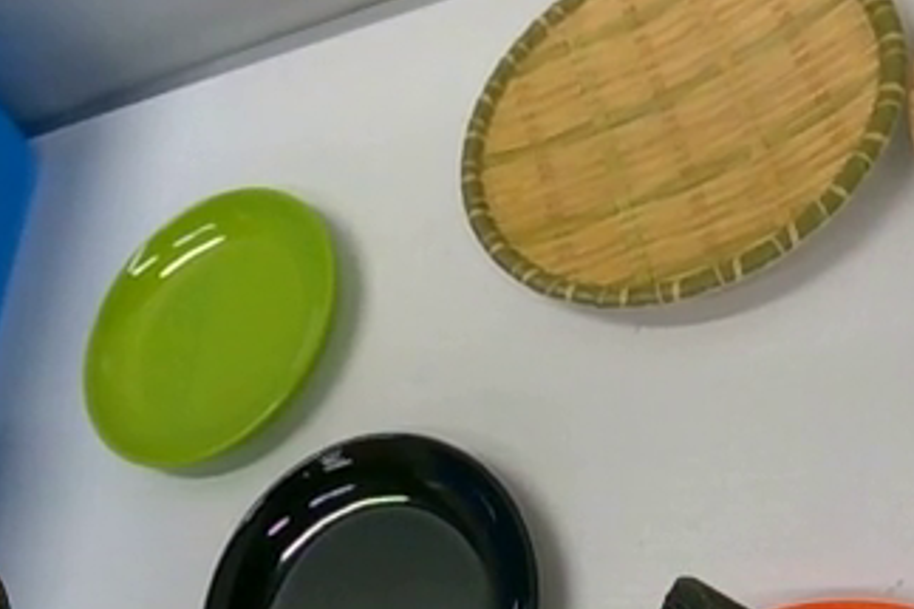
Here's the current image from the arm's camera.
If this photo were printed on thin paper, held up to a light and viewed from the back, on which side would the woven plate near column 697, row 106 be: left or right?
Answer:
Left
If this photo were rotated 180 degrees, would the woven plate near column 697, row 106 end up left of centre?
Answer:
Yes
